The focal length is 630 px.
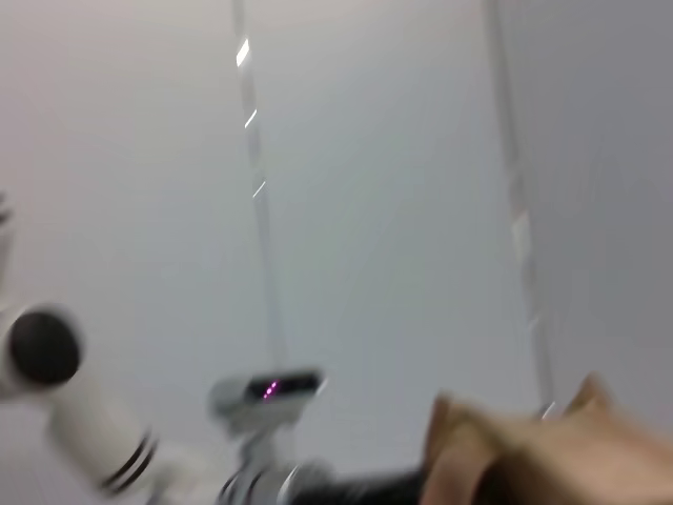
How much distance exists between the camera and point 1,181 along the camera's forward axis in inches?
33.11

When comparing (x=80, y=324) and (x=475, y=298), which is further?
(x=475, y=298)

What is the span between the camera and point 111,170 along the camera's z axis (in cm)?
87.9

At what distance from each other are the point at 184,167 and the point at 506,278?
525 mm

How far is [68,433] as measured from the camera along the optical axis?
509 millimetres

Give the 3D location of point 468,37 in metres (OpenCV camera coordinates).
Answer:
(0.202, -0.352, 1.039)

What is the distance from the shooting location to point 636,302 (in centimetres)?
80.3

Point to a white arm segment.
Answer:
(96, 422)

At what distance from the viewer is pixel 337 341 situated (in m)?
0.942

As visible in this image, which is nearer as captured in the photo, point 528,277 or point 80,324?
point 80,324

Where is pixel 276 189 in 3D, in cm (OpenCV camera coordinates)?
(-10.0, -9.5, 93.8)

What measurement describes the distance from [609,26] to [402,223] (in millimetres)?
384

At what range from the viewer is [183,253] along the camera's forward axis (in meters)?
0.895

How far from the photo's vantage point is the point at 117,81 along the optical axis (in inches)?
35.02

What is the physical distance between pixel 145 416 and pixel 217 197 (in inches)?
12.39

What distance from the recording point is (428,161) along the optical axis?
1.005m

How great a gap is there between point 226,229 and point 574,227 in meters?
0.493

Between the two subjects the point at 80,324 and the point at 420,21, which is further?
the point at 420,21
